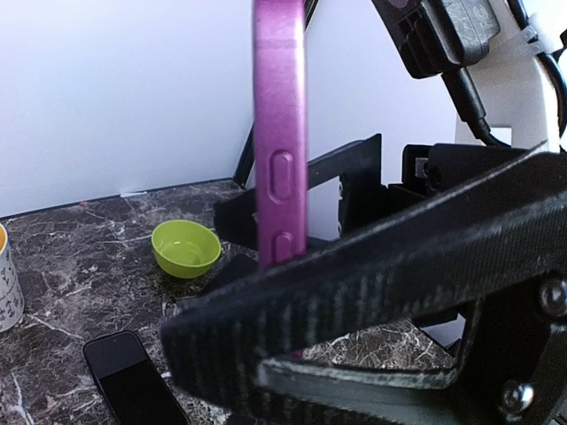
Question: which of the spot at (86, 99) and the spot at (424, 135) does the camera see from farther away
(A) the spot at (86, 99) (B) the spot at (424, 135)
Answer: B

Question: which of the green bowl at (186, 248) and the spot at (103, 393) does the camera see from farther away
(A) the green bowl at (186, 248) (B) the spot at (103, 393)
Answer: A

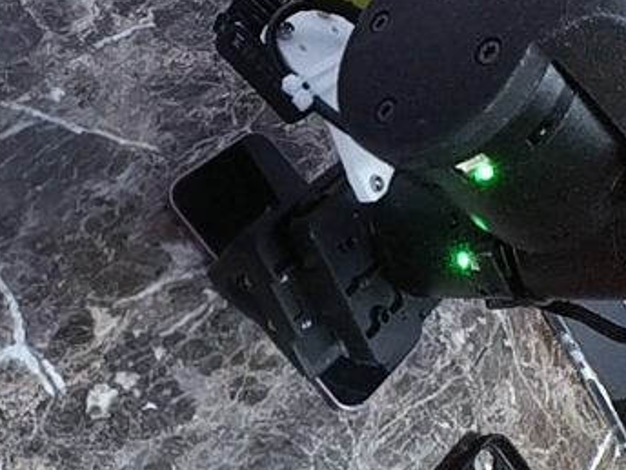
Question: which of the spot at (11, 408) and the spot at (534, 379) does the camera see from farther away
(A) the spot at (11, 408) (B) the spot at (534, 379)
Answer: B

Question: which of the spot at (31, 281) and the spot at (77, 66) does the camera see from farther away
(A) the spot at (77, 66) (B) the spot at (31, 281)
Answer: A

